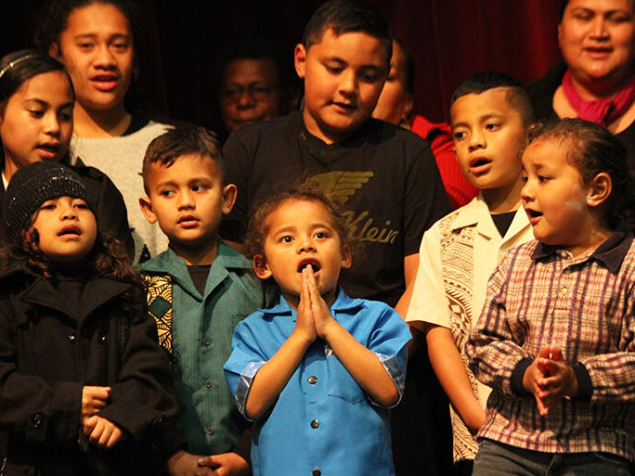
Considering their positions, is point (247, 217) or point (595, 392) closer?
point (595, 392)

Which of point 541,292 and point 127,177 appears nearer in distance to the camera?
point 541,292

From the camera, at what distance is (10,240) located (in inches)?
228

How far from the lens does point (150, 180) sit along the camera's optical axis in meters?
6.26

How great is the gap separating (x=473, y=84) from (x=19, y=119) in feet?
4.79

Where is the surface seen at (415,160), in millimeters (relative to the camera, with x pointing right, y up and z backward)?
(321, 253, -6649)

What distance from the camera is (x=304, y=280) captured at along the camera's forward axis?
5516 millimetres

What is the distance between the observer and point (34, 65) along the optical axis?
648cm

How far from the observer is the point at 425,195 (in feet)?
21.7

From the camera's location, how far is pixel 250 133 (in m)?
6.89

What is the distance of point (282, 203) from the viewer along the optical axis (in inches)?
232

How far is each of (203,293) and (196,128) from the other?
797 mm

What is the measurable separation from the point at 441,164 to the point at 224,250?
1721 mm

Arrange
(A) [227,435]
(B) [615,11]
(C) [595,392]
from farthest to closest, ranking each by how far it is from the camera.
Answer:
(B) [615,11] → (A) [227,435] → (C) [595,392]

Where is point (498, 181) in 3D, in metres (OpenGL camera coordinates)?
(0.56, 0.18, -6.29)

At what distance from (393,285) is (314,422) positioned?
4.31 ft

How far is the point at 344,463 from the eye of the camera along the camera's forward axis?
5234mm

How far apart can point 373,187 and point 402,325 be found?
1039 mm

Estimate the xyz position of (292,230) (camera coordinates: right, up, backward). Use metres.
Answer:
(-0.07, 0.02, -5.74)

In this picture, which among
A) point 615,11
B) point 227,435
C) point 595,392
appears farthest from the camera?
point 615,11

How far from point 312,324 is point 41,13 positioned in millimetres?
3120

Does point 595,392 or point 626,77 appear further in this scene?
point 626,77

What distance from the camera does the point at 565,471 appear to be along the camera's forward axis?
5003 millimetres
